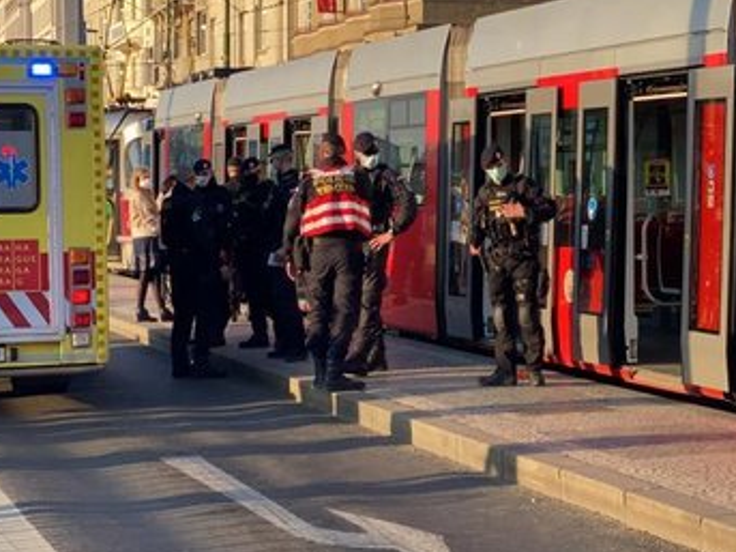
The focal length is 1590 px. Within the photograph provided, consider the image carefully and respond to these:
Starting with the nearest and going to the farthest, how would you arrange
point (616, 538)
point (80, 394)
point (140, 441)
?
point (616, 538) → point (140, 441) → point (80, 394)

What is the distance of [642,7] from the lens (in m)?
12.0

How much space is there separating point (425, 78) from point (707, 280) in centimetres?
565

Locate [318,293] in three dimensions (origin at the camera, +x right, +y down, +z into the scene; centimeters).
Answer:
(-39, 13, 1250)

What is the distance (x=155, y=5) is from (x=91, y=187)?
57.9 m

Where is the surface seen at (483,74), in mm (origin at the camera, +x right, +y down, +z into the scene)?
(1067, -1856, 14670)

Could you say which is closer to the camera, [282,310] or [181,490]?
[181,490]

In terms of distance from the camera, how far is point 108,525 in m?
8.38

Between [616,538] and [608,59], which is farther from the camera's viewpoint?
[608,59]

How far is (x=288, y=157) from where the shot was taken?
1544 cm

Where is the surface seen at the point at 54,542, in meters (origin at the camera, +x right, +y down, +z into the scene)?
(-1.55, 1.32, 7.92)

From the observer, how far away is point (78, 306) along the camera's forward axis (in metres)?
12.5

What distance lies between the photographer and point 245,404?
13252 mm

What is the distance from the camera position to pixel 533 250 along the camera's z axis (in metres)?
12.2

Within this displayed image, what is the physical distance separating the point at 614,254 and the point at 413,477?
10.9ft

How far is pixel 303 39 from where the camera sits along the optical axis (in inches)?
1898

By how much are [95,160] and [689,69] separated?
4.62 meters

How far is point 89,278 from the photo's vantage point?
41.3ft

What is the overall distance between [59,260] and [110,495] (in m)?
3.69

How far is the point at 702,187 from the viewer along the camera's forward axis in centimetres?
1103

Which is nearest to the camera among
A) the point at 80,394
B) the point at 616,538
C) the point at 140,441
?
the point at 616,538

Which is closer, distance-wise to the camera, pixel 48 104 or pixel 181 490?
pixel 181 490

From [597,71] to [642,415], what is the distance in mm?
3029
